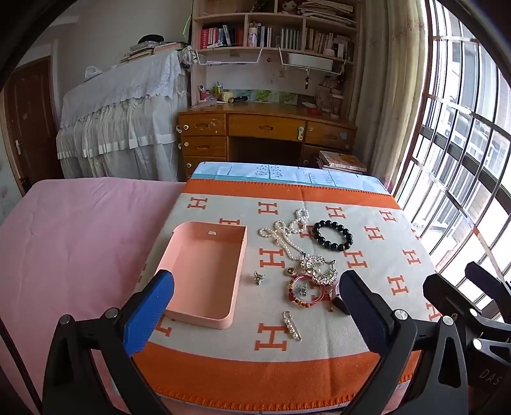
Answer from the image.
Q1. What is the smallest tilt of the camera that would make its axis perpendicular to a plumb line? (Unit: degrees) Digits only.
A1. 38

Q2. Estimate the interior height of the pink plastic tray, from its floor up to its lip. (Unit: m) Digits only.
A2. 0.042

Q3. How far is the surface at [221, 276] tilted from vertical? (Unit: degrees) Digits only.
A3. 89

